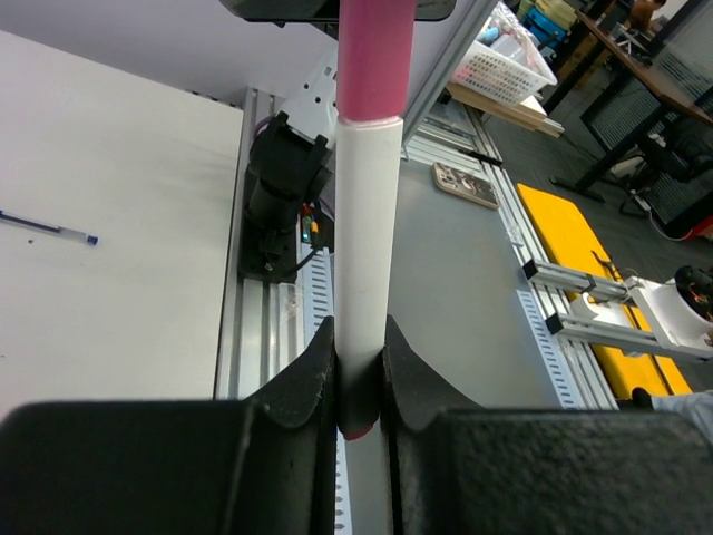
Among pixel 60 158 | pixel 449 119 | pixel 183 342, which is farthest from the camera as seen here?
pixel 449 119

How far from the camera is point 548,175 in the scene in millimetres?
3366

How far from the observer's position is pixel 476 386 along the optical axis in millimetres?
566

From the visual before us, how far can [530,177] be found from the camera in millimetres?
3188

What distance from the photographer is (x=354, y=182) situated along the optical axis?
8.2cm

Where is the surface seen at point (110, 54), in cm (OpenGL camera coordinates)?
(-39.0, 33.3, -66.9)

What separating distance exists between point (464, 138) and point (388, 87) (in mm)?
1002

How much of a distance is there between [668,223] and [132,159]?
451.1cm

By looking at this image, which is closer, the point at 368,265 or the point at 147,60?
the point at 368,265

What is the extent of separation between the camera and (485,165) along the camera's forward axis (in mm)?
981

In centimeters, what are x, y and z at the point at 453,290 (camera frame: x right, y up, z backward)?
(13.8, -3.2, -66.3)

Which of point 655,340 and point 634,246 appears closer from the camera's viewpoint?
point 655,340

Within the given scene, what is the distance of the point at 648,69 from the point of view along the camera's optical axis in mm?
3161

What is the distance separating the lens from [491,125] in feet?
11.464

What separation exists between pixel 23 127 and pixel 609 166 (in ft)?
12.535

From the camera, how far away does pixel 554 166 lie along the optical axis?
139.40 inches

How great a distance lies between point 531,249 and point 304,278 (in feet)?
1.644

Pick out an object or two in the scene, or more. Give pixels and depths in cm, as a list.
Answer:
- pink cap (377, 56): 7.0 cm
- loose pen (50, 226): 43.8 cm
